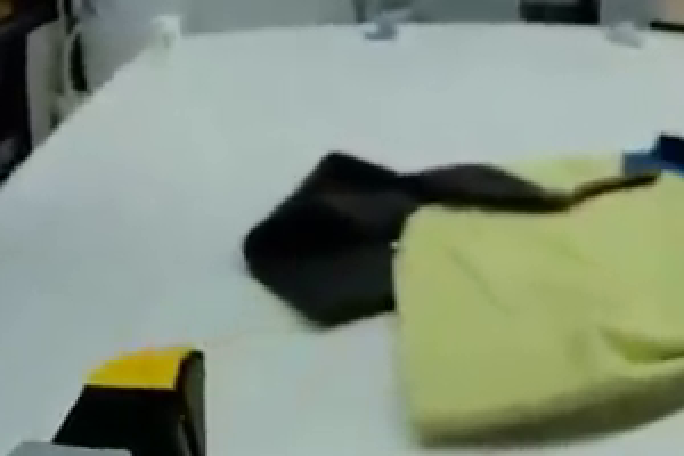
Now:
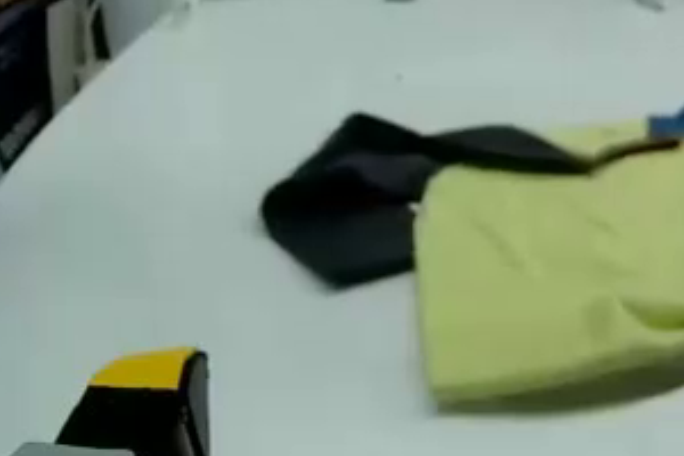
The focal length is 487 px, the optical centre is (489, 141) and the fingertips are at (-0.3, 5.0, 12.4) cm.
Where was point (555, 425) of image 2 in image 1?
out of view
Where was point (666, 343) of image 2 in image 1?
[647, 375]
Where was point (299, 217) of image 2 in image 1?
[281, 256]
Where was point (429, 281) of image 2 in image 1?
[411, 316]
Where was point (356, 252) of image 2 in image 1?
[338, 290]
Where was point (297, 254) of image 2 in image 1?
[280, 292]
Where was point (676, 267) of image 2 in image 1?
[654, 299]
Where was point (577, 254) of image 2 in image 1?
[556, 288]
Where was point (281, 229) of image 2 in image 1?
[264, 267]
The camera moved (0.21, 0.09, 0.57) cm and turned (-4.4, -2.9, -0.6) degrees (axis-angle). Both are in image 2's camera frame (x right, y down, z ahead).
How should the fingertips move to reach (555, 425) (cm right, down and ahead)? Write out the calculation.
In image 1: out of view, so can't triangulate
Depth: about 21.9 cm
Right of the camera: about 3.4 cm
Down from the camera: about 14.7 cm
From the fingertips = (right, down, depth) - fingertips = (3.4, 14.7, 21.9) - (-0.3, 5.0, 12.4) = (3.7, 9.7, 9.5) cm
Is that point where the fingertips would close? no
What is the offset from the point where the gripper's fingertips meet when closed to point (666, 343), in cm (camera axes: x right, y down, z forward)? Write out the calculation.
In image 1: (647, 375)
Lens distortion: too large to triangulate
Depth: about 23.9 cm
Right of the camera: about 9.8 cm
Down from the camera: about 11.1 cm
From the fingertips = (right, down, depth) - fingertips = (9.8, 11.1, 23.9) - (-0.3, 5.0, 12.4) = (10.1, 6.1, 11.5) cm
Is that point where the fingertips would close? no
